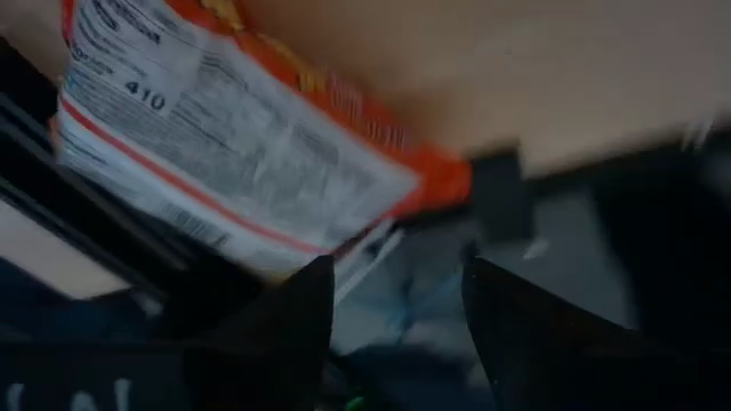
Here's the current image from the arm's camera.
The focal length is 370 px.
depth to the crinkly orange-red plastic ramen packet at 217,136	135 millimeters
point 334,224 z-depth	165 millimeters
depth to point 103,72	120 millimeters
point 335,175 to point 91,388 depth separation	112 millimeters
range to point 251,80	122 millimeters
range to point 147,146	138 millimeters
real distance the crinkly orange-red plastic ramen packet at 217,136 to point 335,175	46 millimeters
